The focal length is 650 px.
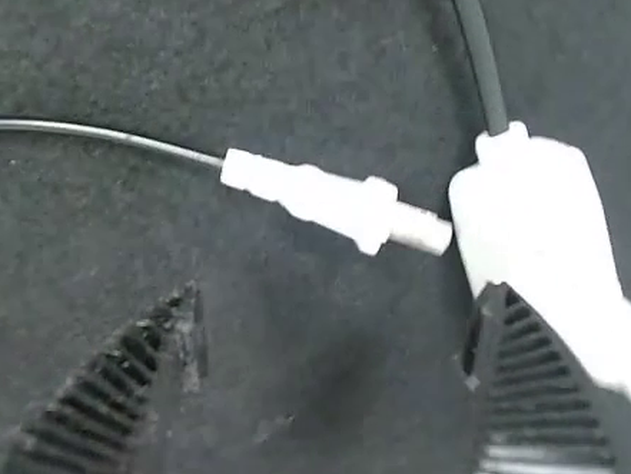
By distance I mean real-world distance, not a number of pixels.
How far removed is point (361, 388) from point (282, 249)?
0.05 metres

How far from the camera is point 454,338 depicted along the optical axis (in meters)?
0.18

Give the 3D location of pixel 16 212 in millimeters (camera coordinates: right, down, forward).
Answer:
(-67, -5, 142)

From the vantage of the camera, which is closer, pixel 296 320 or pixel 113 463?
pixel 113 463

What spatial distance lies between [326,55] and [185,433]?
0.10 meters

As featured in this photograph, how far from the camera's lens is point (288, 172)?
14.8 centimetres

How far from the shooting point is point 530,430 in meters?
0.09

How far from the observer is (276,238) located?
0.16 meters

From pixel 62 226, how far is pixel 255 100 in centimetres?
5.3

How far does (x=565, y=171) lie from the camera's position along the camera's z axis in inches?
6.01

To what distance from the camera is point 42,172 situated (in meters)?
0.14

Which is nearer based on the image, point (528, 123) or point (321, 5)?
point (321, 5)

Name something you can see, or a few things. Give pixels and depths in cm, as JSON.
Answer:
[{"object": "slim white connector", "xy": [308, 195], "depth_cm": 14.6}, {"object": "bulkier white connector", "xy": [530, 221], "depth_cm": 15.1}]

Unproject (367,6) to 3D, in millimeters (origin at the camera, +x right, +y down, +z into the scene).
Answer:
(11, -51, 144)

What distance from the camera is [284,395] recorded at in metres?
0.18

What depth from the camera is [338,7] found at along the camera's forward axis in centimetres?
14.2

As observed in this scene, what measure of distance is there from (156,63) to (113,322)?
64 mm

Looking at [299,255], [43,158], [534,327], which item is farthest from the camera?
[299,255]
